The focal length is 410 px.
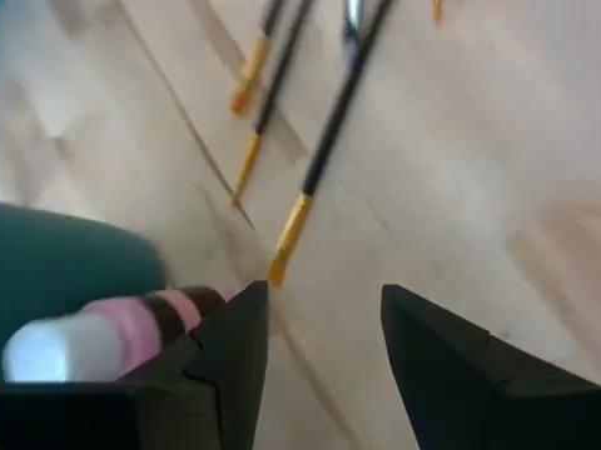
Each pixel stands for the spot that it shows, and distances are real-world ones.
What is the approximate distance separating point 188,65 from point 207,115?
0.03 m

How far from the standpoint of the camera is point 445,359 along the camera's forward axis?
0.07 metres

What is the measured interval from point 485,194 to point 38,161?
0.854 feet

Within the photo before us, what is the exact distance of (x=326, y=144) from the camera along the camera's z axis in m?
0.19

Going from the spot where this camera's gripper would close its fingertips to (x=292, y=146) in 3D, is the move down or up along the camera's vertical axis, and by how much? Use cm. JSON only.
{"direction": "up", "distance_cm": 5.8}

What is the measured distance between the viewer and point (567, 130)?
16.0cm

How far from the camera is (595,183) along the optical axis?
0.16 meters

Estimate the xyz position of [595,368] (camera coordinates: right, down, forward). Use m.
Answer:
(0.111, 0.054, 0.154)

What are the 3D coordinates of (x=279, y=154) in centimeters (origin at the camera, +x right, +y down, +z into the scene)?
(-1.0, -3.5, 20.0)

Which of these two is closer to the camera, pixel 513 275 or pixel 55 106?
pixel 513 275

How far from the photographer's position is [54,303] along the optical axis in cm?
14.0

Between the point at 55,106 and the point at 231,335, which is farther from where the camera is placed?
the point at 55,106

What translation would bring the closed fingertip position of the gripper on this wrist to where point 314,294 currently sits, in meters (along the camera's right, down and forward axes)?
(0.000, 0.013, 0.081)

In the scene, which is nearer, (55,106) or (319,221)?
(319,221)

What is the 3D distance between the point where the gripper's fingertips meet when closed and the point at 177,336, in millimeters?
70

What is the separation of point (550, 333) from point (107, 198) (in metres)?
0.23

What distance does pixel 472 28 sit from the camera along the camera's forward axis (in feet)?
0.57

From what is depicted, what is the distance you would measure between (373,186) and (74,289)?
0.426 feet

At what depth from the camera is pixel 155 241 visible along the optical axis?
221 millimetres

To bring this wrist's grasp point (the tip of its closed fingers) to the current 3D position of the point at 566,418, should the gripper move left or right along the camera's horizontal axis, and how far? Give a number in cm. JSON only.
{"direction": "right", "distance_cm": 2.3}

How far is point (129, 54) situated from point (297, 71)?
0.11 metres

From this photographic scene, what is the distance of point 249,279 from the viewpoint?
0.20m

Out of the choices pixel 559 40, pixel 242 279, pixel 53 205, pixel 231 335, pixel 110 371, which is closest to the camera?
pixel 231 335

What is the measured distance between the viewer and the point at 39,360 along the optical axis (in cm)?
11.2

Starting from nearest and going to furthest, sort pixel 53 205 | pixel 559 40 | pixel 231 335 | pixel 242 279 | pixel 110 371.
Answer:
pixel 231 335 → pixel 110 371 → pixel 559 40 → pixel 242 279 → pixel 53 205

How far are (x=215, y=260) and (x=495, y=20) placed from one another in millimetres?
167

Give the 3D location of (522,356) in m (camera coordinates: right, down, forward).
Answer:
(0.037, 0.022, 0.067)
